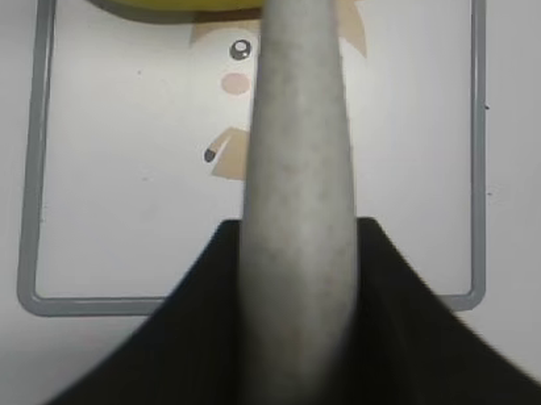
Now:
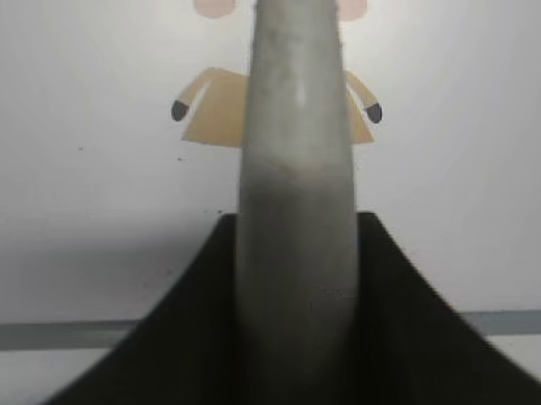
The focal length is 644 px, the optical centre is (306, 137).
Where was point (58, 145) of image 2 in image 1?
[128, 175]
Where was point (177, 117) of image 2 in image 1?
[208, 160]
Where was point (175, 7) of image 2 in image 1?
[209, 86]
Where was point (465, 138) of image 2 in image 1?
[396, 178]
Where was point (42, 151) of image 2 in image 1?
[117, 179]
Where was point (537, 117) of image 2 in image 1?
[443, 166]
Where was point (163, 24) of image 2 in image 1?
[201, 97]
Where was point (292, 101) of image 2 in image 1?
moved
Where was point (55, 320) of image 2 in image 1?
[121, 294]
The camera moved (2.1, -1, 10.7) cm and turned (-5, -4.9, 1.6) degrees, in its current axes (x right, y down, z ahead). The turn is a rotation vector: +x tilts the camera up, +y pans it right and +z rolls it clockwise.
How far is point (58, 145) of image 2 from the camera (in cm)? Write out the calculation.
In image 1: (128, 175)
Lens distortion: small
Without the rotation = (128, 175) rotated by (5, 4.9, -1.6) degrees = (187, 123)
Shift in x = 187 − 58 = 129 px
Pixels from centre = 187 − 306 = -119 px
Depth = (focal length × move right − pixels from centre × move ahead) ÷ shift = (644 × 2.1 − (-119) × 10.7) ÷ 129 = (1352.4 − (-1273.3)) ÷ 129 = 2625.7 ÷ 129 = 20.4 cm
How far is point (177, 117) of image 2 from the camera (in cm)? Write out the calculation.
In image 1: (208, 160)
Lens distortion: small
Without the rotation = (208, 160) rotated by (5, 4.9, -1.6) degrees = (264, 106)
Shift in x = 264 − 177 = 87 px
Pixels from centre = 264 − 306 = -42 px
Depth = (focal length × move right − pixels from centre × move ahead) ÷ shift = (644 × 2.1 − (-42) × 10.7) ÷ 87 = (1352.4 − (-449.4)) ÷ 87 = 1801.8 ÷ 87 = 20.7 cm
